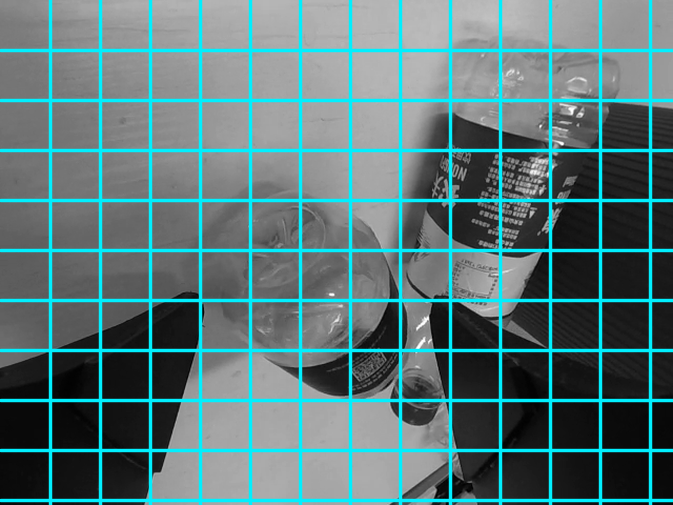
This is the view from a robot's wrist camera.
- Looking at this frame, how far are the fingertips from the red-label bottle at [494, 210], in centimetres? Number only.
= 9.7
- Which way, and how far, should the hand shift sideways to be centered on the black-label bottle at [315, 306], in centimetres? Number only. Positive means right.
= 0.1
